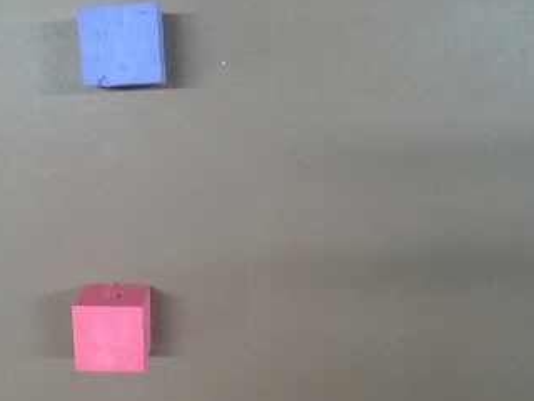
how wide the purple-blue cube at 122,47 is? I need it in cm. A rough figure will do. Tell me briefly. 6cm or so.
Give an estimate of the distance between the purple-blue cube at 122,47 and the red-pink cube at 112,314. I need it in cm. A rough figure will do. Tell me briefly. approx 21cm
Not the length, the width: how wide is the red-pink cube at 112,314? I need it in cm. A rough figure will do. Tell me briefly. Somewhere near 6cm.
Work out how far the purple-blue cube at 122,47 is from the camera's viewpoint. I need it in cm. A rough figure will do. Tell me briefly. The purple-blue cube at 122,47 sits about 49cm away.
